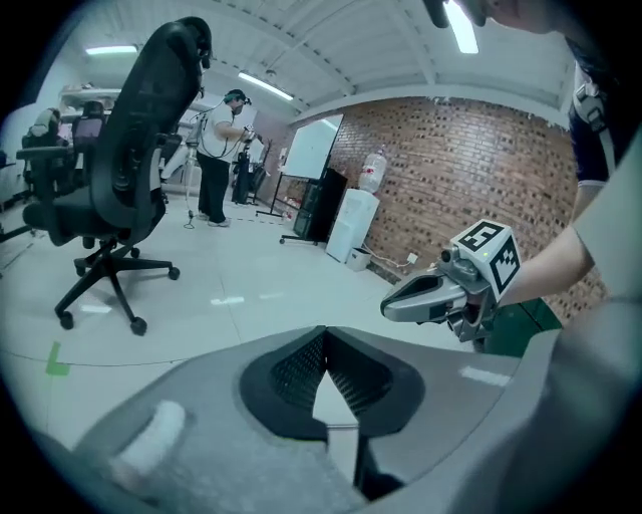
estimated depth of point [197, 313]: 54.9 centimeters
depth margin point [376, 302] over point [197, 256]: 26.8 centimeters
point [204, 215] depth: 156.9 centimeters
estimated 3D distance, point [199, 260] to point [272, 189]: 340.2 centimeters
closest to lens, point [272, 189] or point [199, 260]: point [199, 260]
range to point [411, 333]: 91.1 centimeters
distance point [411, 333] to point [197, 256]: 162.8 centimeters
